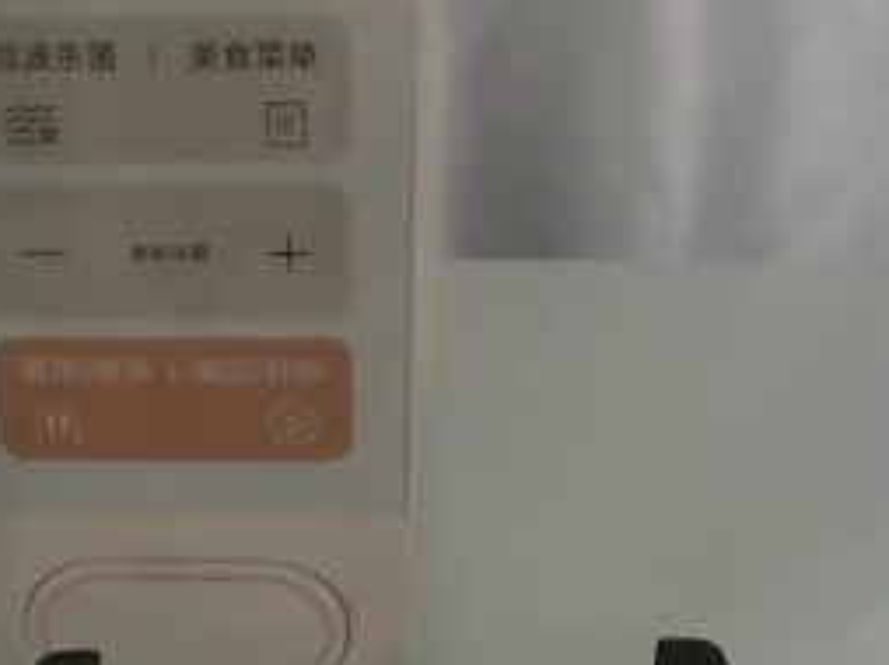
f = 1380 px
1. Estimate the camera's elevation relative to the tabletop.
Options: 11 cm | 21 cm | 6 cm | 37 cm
21 cm
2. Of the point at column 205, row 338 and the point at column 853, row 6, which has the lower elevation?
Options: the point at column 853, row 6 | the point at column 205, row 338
the point at column 853, row 6
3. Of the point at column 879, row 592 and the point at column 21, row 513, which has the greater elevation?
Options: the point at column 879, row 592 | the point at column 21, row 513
the point at column 21, row 513
